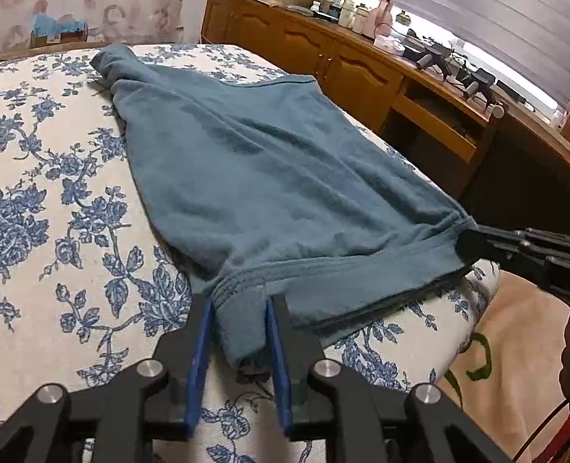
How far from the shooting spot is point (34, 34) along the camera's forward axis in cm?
117.7

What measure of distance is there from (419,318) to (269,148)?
0.508ft

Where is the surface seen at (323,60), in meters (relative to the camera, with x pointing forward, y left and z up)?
(1.362, -0.195, 0.772)

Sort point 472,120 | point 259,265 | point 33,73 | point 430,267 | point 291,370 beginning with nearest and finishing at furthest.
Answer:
point 291,370 < point 259,265 < point 430,267 < point 33,73 < point 472,120

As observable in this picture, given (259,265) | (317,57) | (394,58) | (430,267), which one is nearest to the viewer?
(259,265)

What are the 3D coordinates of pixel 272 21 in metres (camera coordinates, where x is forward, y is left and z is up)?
(1.493, 0.034, 1.099)

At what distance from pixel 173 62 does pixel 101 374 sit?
353mm

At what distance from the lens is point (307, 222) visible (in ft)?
0.642

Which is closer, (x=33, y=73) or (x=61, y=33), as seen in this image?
(x=33, y=73)

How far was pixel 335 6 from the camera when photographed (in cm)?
152.5

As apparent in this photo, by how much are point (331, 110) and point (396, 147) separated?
3.913ft

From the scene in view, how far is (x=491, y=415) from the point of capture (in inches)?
14.85

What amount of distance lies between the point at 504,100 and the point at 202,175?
4.869 ft

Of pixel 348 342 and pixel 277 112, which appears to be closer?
pixel 348 342

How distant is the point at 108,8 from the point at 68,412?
2.138m

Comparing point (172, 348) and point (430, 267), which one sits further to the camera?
point (430, 267)

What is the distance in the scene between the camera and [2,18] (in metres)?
1.003

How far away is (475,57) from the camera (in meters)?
1.248

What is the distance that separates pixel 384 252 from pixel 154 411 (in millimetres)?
162

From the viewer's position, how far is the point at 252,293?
135 mm

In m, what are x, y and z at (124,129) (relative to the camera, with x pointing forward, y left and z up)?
(0.215, 0.117, 0.076)

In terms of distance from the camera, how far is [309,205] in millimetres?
208

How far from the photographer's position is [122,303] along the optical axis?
0.417ft
